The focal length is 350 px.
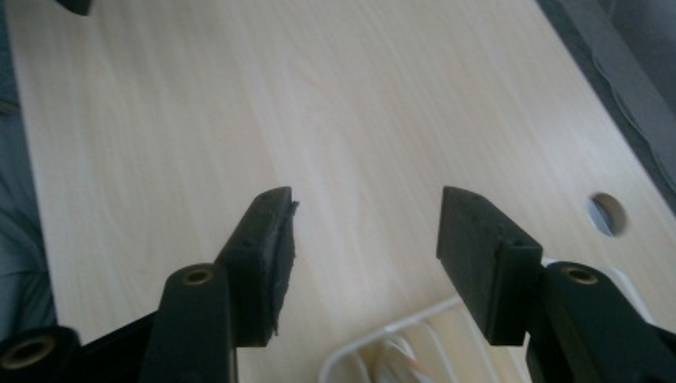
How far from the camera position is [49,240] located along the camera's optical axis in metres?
0.274

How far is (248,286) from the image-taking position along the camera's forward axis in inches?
2.76

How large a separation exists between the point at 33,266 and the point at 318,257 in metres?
0.242

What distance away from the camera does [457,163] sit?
36.7 cm

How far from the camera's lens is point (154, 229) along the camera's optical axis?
29.1 cm

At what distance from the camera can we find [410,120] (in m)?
0.374

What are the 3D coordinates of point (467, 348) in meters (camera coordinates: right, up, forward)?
(0.112, -0.135, 0.305)

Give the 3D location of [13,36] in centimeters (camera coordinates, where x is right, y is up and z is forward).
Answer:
(-30.3, 14.5, 32.4)

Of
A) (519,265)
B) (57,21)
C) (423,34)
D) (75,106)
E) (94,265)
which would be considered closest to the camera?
(519,265)

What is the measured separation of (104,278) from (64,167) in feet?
0.339

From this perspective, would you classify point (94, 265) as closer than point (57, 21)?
Yes

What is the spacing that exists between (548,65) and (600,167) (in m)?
0.141

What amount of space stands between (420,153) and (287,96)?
0.148 meters

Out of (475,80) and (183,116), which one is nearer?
(183,116)

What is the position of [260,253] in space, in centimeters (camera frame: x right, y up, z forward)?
(-1.5, -1.2, 6.9)

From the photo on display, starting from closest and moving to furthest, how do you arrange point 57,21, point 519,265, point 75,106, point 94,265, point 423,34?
point 519,265 → point 94,265 → point 75,106 → point 57,21 → point 423,34

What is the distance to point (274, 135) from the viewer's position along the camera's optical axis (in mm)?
340

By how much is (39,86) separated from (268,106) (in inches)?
8.03

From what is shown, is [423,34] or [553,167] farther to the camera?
[423,34]

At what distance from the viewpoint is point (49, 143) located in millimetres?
299

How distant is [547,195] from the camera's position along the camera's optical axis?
375mm

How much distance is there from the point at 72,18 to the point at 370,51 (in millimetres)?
303

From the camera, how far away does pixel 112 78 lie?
329mm
